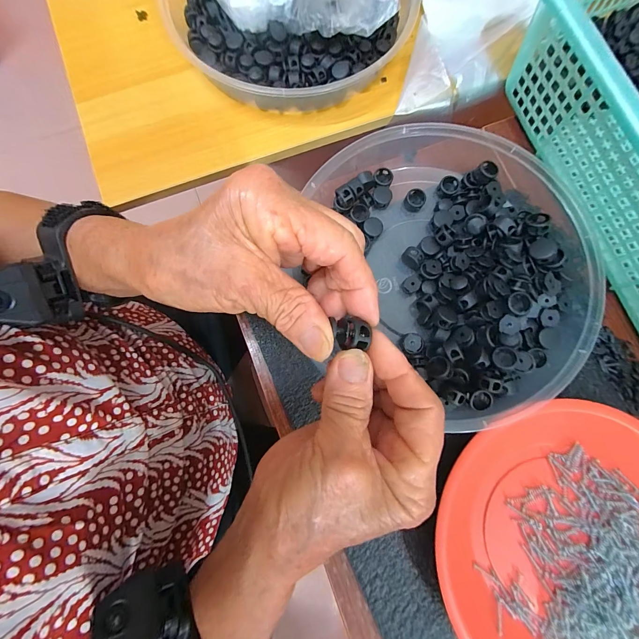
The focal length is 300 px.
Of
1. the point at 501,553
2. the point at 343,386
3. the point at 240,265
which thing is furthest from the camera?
the point at 501,553

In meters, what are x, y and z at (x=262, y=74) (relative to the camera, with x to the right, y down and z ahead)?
(-0.054, -0.232, 0.287)

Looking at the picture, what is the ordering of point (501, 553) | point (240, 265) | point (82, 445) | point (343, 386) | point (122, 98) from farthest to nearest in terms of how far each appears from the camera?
point (122, 98), point (501, 553), point (82, 445), point (343, 386), point (240, 265)

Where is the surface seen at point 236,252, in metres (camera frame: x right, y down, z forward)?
(-0.034, -0.027, 0.124)

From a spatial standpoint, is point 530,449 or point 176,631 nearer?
point 176,631

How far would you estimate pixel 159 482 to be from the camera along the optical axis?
25.1 cm

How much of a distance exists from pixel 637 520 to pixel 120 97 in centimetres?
56.9

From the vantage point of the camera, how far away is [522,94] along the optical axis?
280mm

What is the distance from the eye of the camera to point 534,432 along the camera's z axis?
22.8 cm

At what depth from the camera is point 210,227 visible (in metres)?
0.124

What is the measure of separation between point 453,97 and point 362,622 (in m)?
0.470

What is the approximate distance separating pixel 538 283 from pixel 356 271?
0.178 m

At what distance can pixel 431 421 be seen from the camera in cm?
13.8

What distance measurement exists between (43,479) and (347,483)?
183 mm

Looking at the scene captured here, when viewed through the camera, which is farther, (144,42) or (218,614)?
(144,42)

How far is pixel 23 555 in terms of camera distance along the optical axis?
0.512 ft

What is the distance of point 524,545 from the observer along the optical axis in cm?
22.3

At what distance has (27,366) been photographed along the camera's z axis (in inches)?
7.10

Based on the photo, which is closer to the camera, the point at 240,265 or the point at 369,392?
the point at 240,265

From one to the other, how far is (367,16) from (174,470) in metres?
0.430

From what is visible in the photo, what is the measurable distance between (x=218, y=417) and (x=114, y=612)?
0.173 m

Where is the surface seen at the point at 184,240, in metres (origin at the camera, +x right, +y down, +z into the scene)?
(-0.057, -0.033, 0.127)

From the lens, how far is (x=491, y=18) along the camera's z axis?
1.000ft
